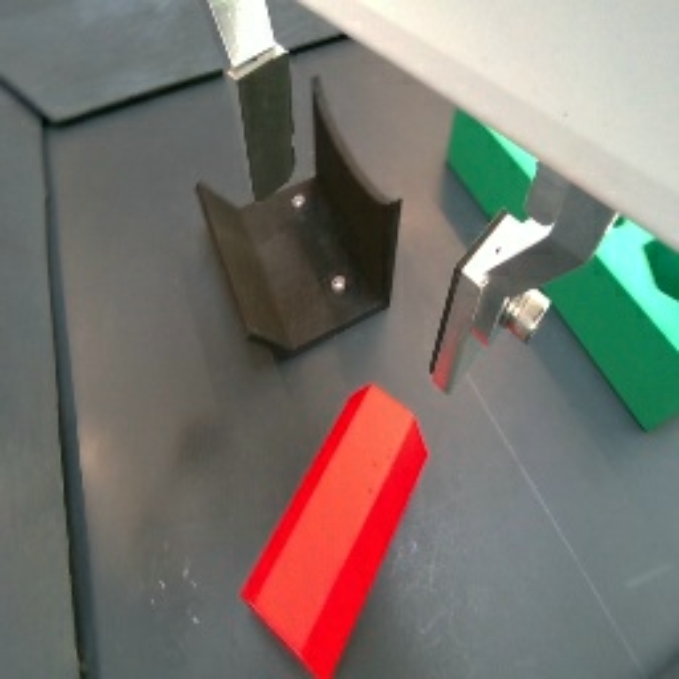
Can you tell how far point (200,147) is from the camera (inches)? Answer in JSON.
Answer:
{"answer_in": 15.4}
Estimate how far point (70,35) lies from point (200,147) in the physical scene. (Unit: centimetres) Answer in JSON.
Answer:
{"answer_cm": 15.6}
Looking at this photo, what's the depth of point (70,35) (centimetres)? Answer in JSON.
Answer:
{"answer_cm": 40.1}
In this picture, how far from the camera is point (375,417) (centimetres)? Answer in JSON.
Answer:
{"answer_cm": 21.4}
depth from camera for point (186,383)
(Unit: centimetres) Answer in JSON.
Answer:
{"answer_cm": 27.7}
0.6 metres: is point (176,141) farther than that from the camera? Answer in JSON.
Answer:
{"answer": false}
